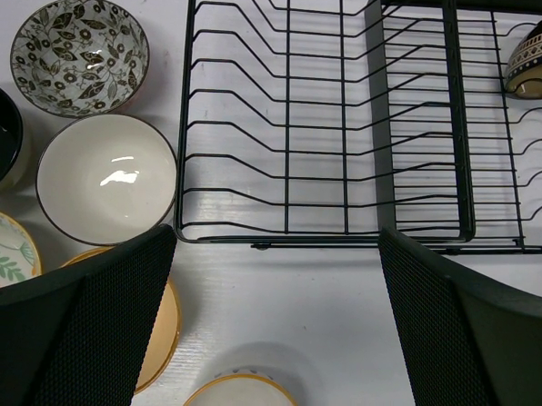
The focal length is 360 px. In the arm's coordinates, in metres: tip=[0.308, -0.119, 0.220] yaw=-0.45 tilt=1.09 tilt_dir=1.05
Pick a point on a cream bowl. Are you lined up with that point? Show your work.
Cream bowl: pixel (106, 177)
Going straight down, the gripper lands at: (263, 244)
Gap right in the picture ≈ -0.151 m
Gap up in the picture ≈ 0.069 m
Picture right, in the arm's axes = (cos(yaw), sin(yaw)) = (cos(-0.45), sin(-0.45)) = (0.900, -0.435)
Picture up, in the arm's axes = (-sin(yaw), cos(yaw)) = (0.435, 0.900)
Move = gap right * picture right + gap up * picture up = -0.151 * (0.900, -0.435) + 0.069 * (0.435, 0.900) = (-0.106, 0.128) m
Goal = tip + move = (0.308, -0.119) + (-0.106, 0.128) = (0.202, 0.009) m
Distance to move = sqrt((-0.106)^2 + 0.128^2) = 0.166 m
Lined up (within 0.02 m)? 0.166 >= 0.02, so no
